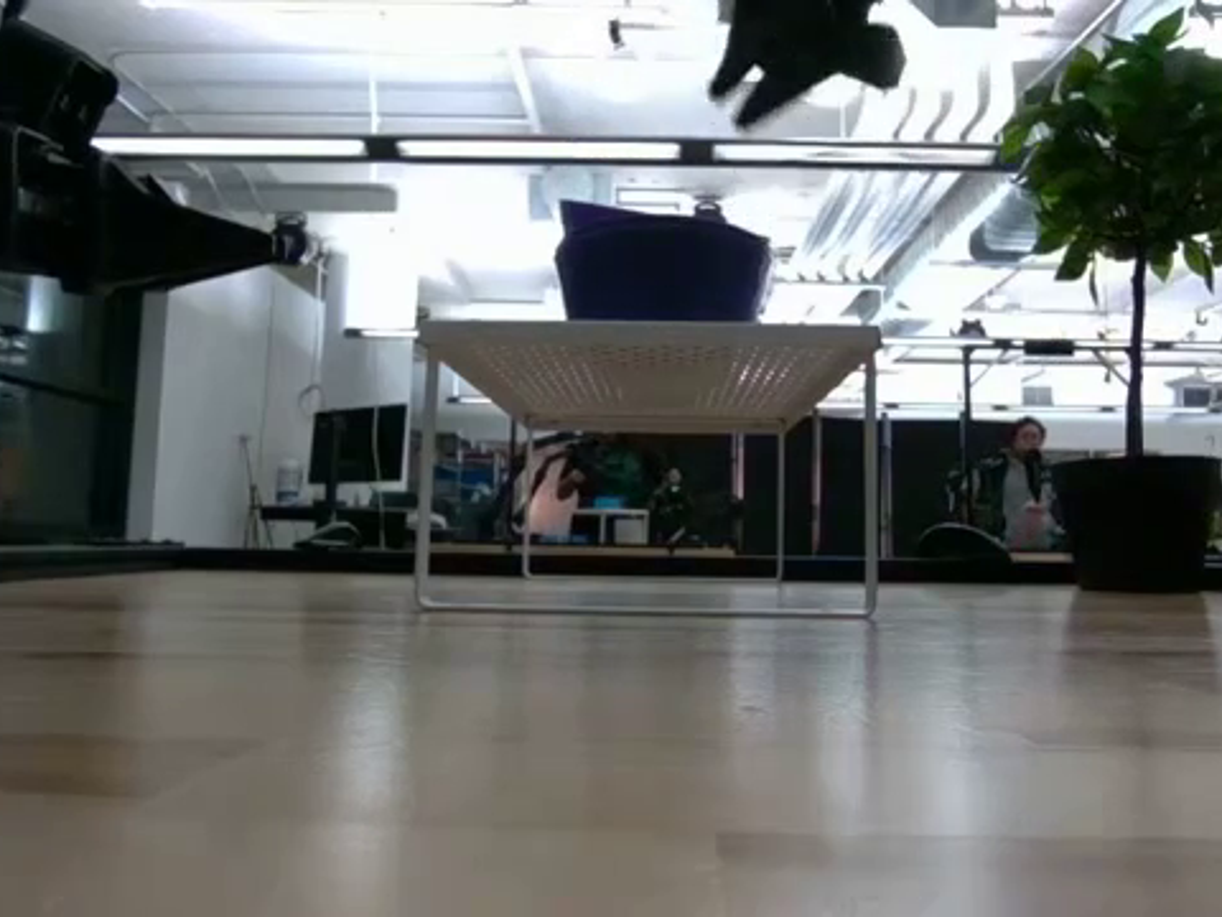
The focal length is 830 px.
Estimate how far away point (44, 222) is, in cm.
35.9
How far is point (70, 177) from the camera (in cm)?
36.1
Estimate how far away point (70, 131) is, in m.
0.404
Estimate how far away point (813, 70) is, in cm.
48.0
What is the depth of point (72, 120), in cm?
40.2
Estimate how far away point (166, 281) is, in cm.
43.1
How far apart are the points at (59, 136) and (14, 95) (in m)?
0.028
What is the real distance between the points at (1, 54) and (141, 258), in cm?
10.2
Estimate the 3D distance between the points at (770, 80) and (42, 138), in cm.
36.5
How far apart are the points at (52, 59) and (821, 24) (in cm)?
39.3
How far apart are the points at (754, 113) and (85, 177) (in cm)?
34.3
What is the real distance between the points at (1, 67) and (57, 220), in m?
0.078
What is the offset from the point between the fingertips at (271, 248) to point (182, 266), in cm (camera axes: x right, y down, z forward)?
-2.9, 1.6, -2.9
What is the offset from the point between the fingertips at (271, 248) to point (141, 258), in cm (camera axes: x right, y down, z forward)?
-4.3, 1.4, -3.8
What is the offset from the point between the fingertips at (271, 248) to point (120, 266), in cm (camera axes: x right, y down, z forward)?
-5.0, 1.9, -4.1
